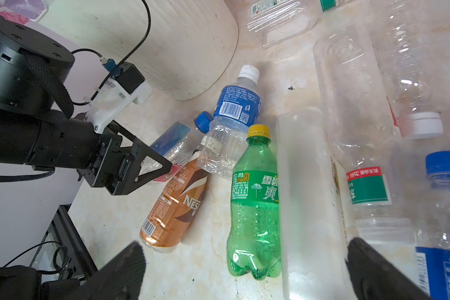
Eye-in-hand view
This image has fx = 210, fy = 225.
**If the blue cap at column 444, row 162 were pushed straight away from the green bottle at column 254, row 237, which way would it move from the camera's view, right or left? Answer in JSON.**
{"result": "right"}

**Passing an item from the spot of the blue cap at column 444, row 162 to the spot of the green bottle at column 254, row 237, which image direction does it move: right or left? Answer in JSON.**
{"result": "left"}

